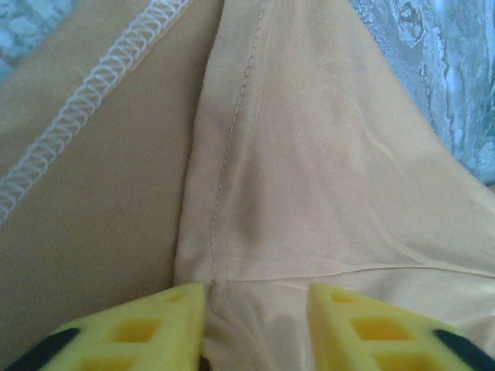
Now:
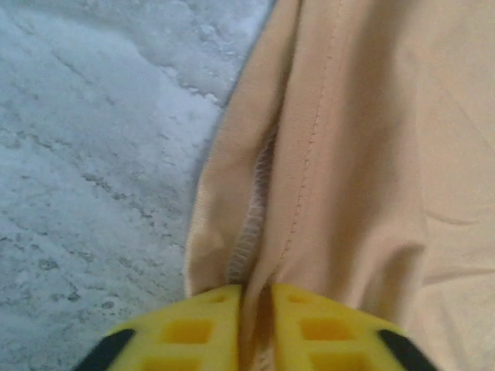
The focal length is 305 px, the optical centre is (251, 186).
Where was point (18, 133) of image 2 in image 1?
out of view
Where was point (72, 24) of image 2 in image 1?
out of view
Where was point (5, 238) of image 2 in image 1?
out of view
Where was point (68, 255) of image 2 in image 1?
out of view
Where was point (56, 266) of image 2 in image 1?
out of view
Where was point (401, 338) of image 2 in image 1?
on the gripper
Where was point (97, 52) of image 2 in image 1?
out of view
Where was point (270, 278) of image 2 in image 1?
moved
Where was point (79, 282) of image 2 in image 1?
out of view
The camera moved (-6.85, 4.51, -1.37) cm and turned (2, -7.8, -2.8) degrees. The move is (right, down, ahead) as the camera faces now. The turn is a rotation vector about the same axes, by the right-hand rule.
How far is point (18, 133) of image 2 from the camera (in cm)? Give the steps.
In image 1: out of view, so can't triangulate
Depth by eye ≈ 6.0 cm
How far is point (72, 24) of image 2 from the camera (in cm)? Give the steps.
In image 1: out of view, so can't triangulate
Depth by eye ≈ 6.0 cm
